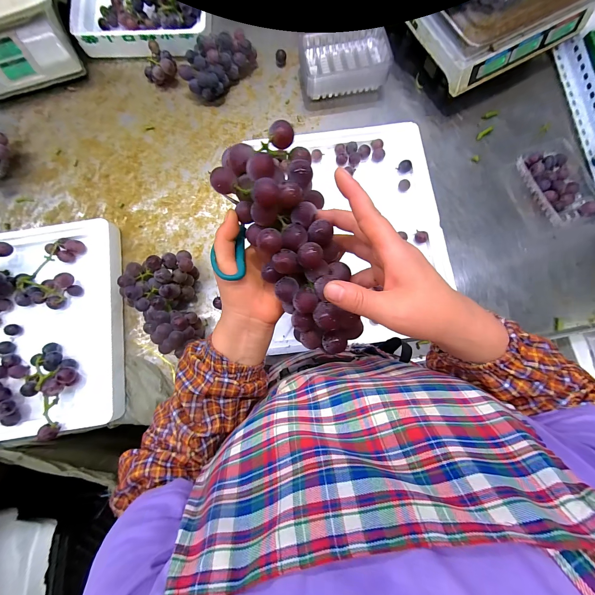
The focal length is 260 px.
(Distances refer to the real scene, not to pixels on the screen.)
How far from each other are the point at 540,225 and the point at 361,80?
19.24 inches

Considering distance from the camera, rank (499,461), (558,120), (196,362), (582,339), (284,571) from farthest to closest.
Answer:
1. (582,339)
2. (558,120)
3. (196,362)
4. (499,461)
5. (284,571)

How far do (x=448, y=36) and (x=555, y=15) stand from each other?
20.8cm

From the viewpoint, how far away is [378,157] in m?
0.549

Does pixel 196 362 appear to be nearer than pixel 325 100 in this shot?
Yes

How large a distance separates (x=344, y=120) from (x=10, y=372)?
84.6 cm

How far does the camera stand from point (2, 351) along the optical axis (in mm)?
481

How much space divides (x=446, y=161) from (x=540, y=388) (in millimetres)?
514

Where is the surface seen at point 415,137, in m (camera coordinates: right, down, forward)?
(0.242, -0.329, 0.538)

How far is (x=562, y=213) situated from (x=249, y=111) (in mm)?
707

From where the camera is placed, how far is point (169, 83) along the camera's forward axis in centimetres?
60.2

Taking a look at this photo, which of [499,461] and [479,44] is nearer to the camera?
[499,461]

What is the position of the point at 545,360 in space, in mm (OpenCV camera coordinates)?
(221, 56, 233)

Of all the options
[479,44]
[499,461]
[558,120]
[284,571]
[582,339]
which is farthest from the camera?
[582,339]

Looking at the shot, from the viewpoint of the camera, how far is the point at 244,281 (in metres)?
0.272

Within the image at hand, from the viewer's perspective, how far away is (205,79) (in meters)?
0.552

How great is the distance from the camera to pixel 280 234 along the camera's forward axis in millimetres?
241

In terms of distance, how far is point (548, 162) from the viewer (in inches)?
21.26

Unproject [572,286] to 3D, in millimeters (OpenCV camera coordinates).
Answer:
(545, -21, 519)

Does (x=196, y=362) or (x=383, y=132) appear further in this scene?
(x=383, y=132)

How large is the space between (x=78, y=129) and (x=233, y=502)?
0.793 m

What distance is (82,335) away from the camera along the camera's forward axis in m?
0.529

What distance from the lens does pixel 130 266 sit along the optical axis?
454 millimetres
